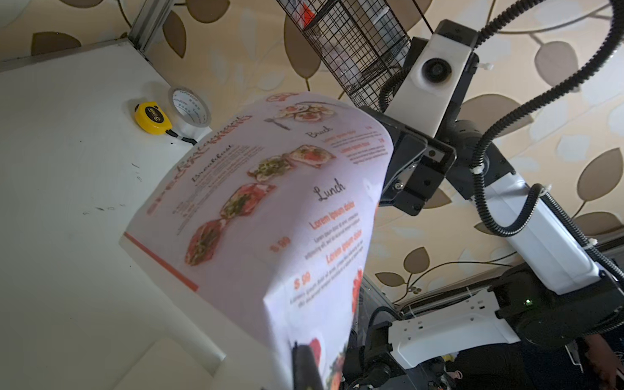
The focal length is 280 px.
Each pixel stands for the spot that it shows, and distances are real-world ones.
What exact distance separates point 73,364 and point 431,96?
1.476 ft

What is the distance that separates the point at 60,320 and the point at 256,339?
37.0 cm

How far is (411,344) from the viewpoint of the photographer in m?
0.507

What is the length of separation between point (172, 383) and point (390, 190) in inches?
14.14

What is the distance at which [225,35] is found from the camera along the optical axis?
629mm

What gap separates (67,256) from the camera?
33.5 cm

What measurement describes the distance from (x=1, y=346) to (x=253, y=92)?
58.9cm

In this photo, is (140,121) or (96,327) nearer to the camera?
(96,327)

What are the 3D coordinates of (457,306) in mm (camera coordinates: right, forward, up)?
(243, 490, -177)

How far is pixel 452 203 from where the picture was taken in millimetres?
734

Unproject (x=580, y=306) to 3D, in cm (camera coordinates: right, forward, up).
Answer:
(32.7, 36.6, -12.8)

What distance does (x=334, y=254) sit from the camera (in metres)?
0.099

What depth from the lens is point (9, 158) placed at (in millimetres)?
337

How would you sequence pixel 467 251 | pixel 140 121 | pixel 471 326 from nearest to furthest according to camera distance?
pixel 471 326 → pixel 140 121 → pixel 467 251

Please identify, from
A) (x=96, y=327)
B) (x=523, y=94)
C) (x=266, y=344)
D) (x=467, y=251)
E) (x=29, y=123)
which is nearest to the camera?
(x=266, y=344)

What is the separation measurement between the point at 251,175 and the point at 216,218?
23 mm

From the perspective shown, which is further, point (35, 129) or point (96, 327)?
point (35, 129)

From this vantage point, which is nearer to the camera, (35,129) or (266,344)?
(266,344)

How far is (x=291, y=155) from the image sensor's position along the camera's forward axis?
12.3 centimetres

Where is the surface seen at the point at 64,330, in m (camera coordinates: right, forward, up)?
(-0.283, 0.301, -0.145)

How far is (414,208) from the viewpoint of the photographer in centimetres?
29.9

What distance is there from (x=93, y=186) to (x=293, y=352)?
45.5 cm

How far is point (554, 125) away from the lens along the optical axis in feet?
1.981
